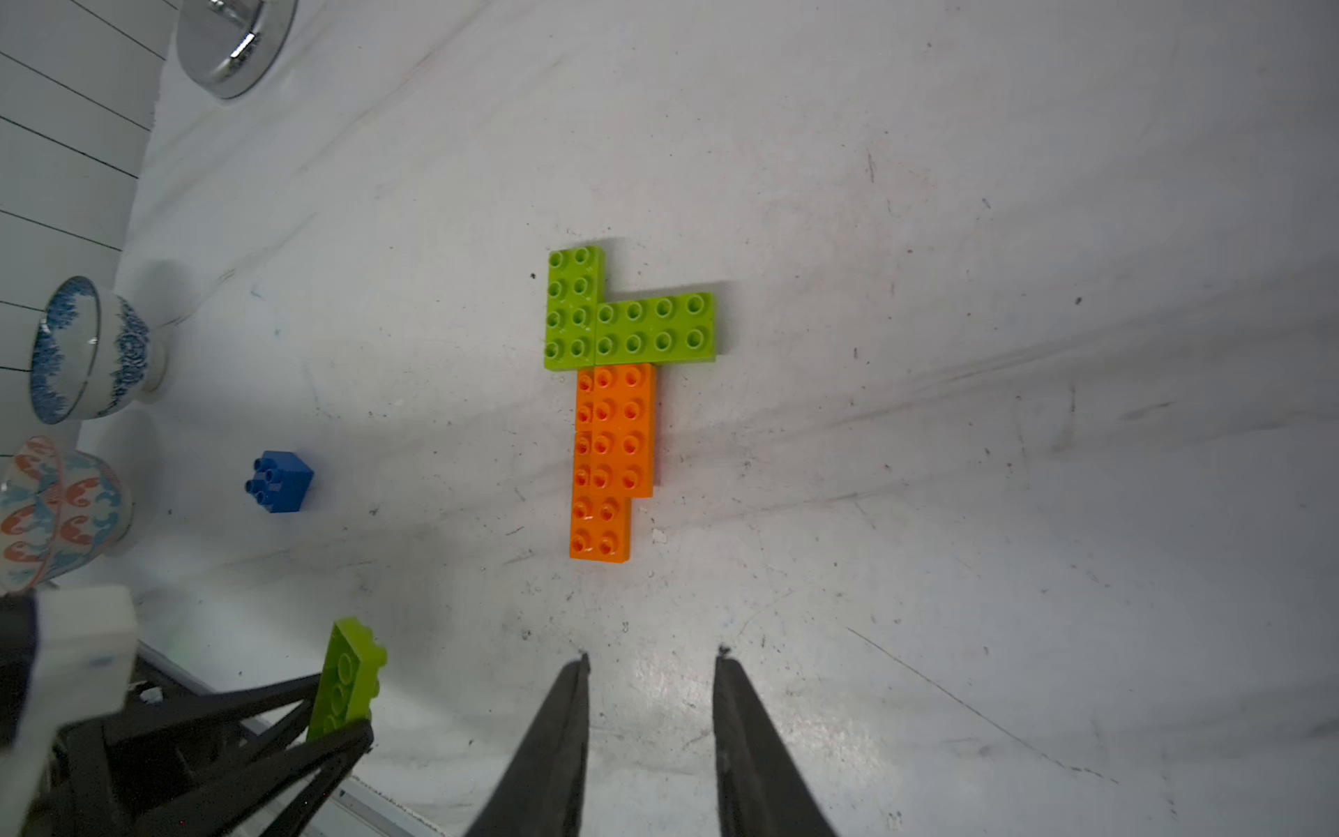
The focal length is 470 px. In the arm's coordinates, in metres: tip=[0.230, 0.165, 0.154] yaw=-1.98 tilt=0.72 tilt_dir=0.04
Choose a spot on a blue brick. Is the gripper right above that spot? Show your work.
Blue brick: at (280, 482)
Going straight down, the gripper lands at: (762, 582)
Offset right in the picture ≈ -0.333 m
Offset up in the picture ≈ 0.046 m
Picture right, in the arm's axes = (cos(yaw), sin(yaw)) = (cos(-1.98), sin(-1.98)) = (-0.398, -0.917)
Picture up, in the arm's axes = (-sin(yaw), cos(yaw)) = (0.917, -0.398)
Move = offset right × picture right + offset up × picture up = -0.333 × (-0.398, -0.917) + 0.046 × (0.917, -0.398) = (0.175, 0.287) m
Goal = tip + move = (0.230, 0.165) + (0.175, 0.287) = (0.405, 0.452) m
Distance to move = √(0.175² + 0.287²) = 0.336 m
Lined up (within 0.02 m)? 0.336 ≥ 0.02, so no
